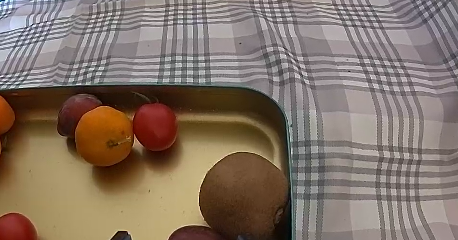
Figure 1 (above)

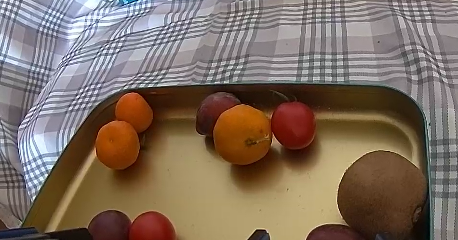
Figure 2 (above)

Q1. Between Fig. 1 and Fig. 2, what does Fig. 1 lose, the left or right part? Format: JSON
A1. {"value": "left"}

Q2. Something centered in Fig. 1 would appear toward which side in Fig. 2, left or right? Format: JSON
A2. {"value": "right"}

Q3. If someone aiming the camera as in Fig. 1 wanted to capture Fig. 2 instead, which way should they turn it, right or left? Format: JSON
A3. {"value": "left"}

